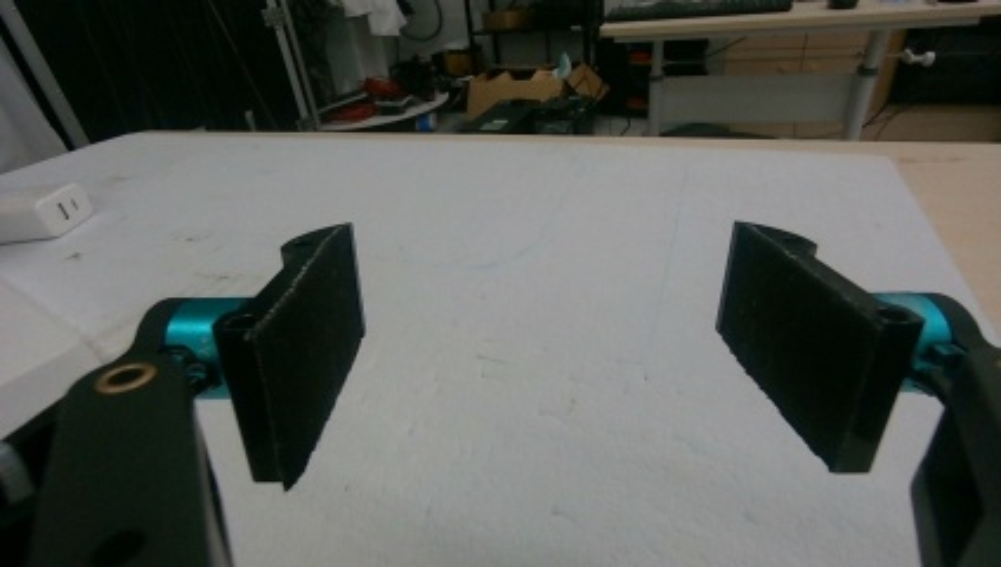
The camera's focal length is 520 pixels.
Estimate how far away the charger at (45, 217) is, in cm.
38.2
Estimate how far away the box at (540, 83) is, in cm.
265.6
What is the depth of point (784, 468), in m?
0.153
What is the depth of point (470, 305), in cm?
24.2
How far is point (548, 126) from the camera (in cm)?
171.8
